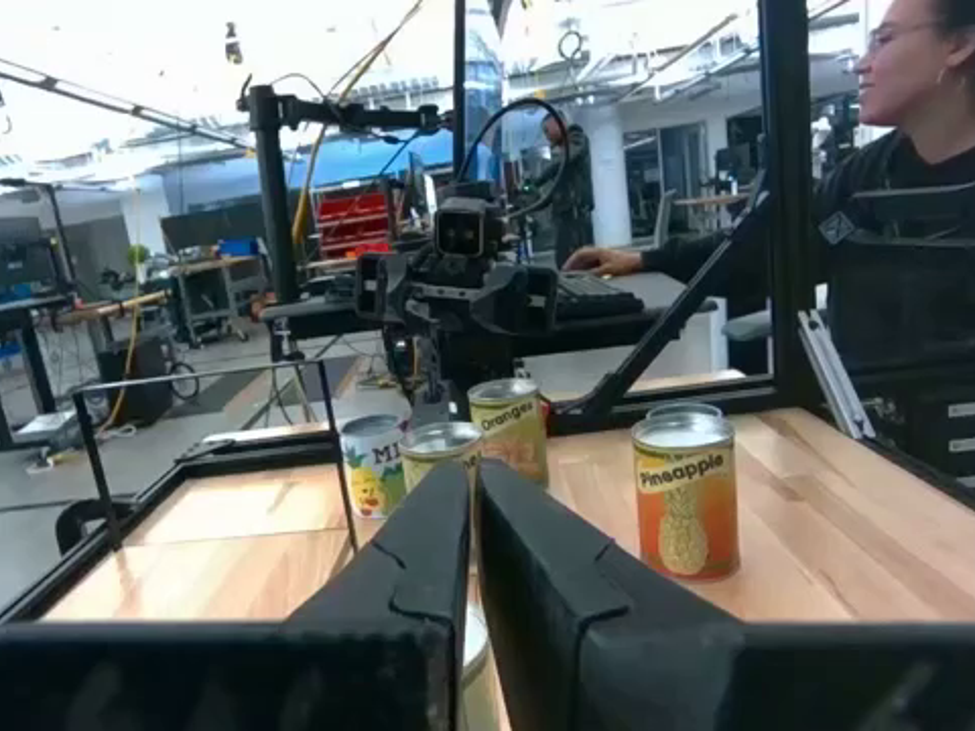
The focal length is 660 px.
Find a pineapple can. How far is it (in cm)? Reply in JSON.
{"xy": [687, 488], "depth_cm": 43.1}
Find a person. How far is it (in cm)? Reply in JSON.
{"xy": [943, 193], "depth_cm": 71.2}
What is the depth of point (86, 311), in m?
4.434
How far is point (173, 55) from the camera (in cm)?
462.6
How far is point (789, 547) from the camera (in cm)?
47.1
